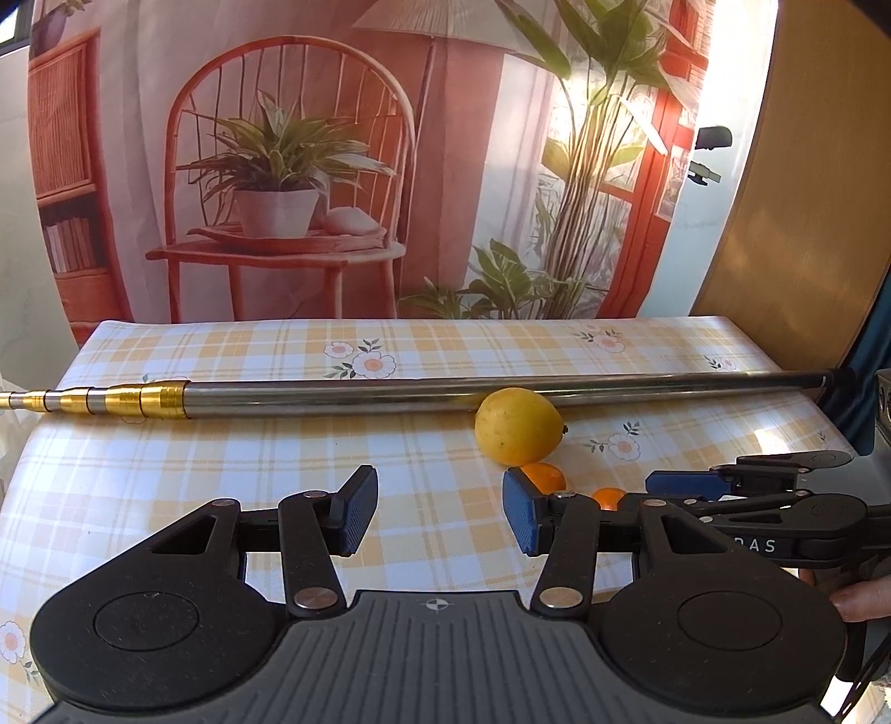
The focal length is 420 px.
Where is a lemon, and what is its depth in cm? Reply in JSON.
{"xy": [518, 428], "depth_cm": 26.6}
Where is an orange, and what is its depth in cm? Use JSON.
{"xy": [549, 478], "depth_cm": 25.2}
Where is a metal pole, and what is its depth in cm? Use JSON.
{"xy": [177, 398], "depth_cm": 26.7}
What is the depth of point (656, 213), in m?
0.661
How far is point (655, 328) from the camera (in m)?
0.504
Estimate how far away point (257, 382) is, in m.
0.291
